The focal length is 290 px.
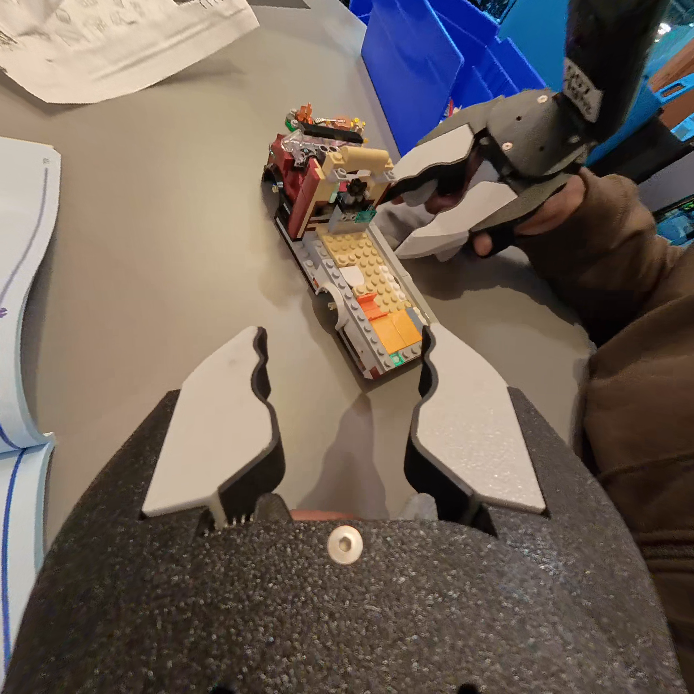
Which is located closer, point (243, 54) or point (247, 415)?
point (247, 415)

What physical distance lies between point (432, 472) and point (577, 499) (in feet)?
0.10

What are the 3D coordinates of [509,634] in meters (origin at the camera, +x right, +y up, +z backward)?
(0.023, -0.040, -0.040)

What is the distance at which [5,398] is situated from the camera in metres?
0.09

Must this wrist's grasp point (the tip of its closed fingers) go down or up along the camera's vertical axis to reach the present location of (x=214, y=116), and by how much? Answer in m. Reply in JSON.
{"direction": "up", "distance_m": 0.179}

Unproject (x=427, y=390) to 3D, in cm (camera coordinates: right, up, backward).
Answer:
(2.9, -1.6, -10.4)

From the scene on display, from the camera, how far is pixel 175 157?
203mm

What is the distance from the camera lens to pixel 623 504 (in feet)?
0.70

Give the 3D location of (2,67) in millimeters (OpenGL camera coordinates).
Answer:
(-196, 159, -165)

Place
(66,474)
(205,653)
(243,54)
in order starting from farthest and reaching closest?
(243,54), (66,474), (205,653)

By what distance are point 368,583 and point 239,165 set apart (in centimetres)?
26.9

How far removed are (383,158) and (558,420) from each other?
256 millimetres

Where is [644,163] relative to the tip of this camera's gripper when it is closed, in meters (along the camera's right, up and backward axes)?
(0.669, 0.403, -0.510)

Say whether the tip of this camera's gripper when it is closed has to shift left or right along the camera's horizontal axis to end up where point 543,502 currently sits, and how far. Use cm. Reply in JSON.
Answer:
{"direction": "right", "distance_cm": 4.1}

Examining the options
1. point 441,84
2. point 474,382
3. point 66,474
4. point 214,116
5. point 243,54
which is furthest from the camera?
point 243,54

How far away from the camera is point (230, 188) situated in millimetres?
213

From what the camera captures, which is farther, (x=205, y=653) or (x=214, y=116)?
(x=214, y=116)

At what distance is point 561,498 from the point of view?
6.0 cm

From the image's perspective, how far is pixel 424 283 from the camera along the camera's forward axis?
10.28 inches

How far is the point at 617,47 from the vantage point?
0.15 metres

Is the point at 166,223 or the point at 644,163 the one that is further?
the point at 644,163

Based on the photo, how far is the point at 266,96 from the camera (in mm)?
283

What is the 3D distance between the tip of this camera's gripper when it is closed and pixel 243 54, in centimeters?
34.3

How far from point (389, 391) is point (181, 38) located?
317mm

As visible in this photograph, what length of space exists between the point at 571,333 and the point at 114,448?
42.0 centimetres

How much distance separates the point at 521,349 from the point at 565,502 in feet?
0.83

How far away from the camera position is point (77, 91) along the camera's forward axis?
7.38 inches
